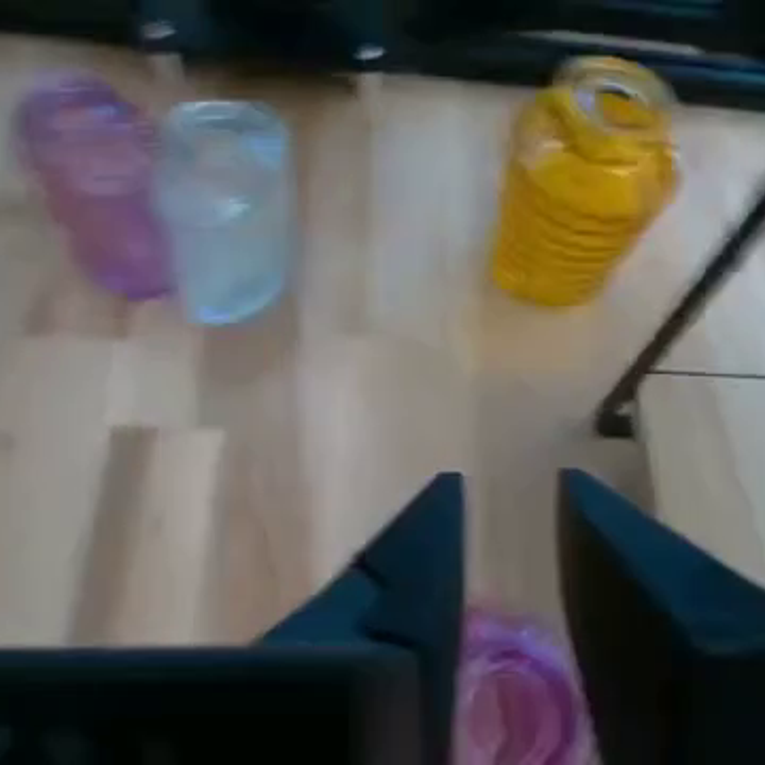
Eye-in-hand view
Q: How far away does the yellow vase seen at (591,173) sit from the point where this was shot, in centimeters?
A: It's about 26.2 centimeters away.
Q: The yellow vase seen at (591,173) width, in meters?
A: About 0.066 meters, judging by the image.
